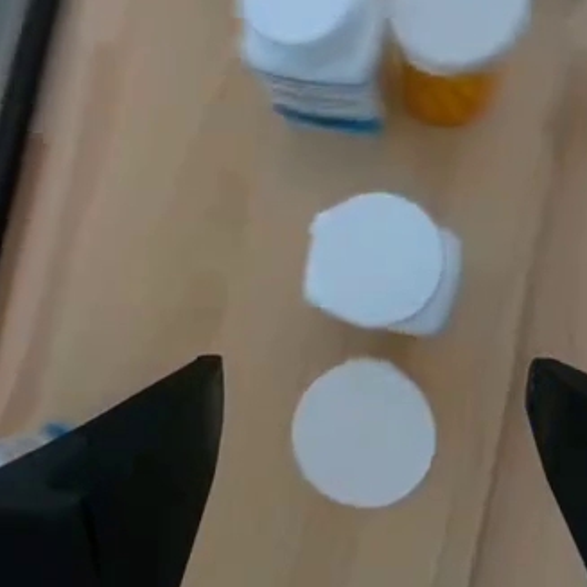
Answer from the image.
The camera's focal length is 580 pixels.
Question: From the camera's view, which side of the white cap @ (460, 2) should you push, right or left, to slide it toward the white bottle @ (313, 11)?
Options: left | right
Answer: right

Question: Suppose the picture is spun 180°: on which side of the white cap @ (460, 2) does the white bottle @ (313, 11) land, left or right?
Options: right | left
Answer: right

